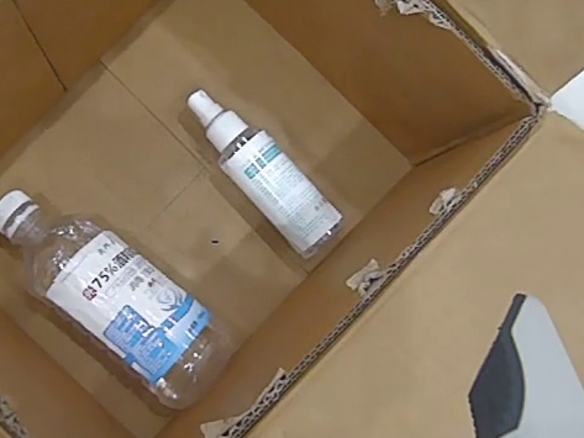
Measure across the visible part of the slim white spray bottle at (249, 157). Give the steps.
Real size ~ 14.0 cm
Edges: (191, 94), (328, 242)
Size in the image = sqrt((328 - 191)**2 + (242 - 94)**2) = 202 px
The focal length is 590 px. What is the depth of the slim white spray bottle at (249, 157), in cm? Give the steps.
Depth = focal length * real size / size in the image = 590 * 14.0 / 202 = 40.9 cm
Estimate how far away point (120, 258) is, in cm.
37.8
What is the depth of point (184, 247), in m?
0.436
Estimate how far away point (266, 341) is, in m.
0.377
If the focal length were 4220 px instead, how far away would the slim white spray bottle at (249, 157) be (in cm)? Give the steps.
Depth = focal length * real size / size in the image = 4220 * 14.0 / 202 = 292.5 cm
